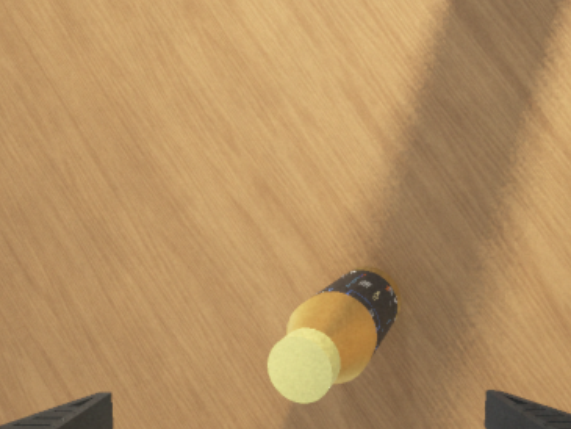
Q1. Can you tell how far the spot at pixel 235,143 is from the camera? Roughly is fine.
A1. 37 centimetres

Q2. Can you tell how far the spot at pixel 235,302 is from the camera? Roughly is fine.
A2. 38 centimetres

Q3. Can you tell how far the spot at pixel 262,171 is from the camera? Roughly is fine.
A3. 36 centimetres

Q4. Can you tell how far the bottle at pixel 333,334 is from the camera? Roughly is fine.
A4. 23 centimetres

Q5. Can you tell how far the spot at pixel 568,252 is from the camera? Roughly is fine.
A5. 29 centimetres

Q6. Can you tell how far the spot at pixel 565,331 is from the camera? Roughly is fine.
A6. 29 centimetres

